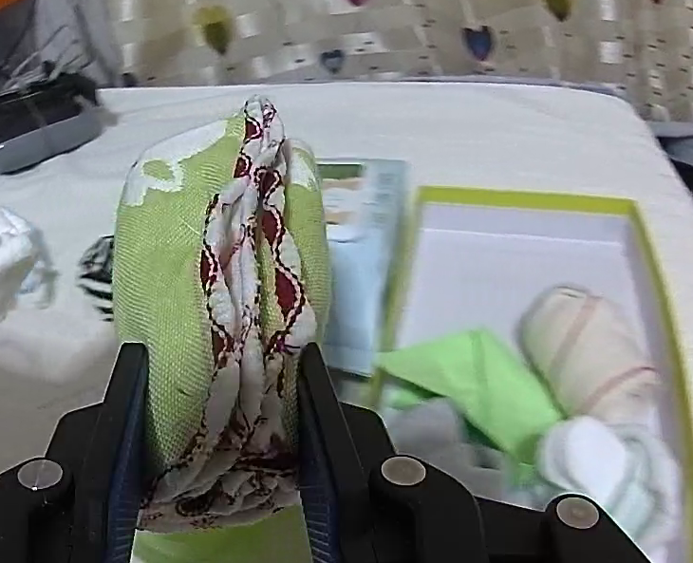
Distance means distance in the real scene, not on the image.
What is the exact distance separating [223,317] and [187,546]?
13.2 cm

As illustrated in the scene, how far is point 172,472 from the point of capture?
0.099m

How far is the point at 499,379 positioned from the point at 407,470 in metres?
0.210

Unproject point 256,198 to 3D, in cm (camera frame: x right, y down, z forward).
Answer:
(-2.0, -1.8, 12.7)

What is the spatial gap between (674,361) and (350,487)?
244 mm

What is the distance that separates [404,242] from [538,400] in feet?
0.399

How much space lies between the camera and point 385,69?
79.1 cm

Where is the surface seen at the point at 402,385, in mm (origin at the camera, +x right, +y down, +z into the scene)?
(27, 48, 268)

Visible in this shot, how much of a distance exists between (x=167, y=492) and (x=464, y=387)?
0.663 ft

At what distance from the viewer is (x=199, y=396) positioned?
0.103 metres

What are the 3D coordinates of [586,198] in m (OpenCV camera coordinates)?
(0.162, -0.049, 0.365)

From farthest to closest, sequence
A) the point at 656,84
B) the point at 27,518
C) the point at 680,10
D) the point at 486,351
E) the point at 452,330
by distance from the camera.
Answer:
1. the point at 656,84
2. the point at 680,10
3. the point at 452,330
4. the point at 486,351
5. the point at 27,518

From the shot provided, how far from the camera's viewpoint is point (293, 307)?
11.7cm

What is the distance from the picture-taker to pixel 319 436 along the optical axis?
9.3cm

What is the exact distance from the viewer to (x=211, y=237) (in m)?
0.118

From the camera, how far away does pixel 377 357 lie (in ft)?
0.897

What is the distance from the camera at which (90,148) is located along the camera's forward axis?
54.8 cm

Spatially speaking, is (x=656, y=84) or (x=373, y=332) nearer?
(x=373, y=332)

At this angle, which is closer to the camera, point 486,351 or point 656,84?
point 486,351

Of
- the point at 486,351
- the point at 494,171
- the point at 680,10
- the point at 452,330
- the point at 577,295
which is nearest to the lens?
the point at 577,295

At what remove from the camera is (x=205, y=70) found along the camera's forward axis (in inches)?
29.22

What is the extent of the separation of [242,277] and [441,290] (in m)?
0.250

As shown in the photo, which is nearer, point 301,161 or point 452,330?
point 301,161
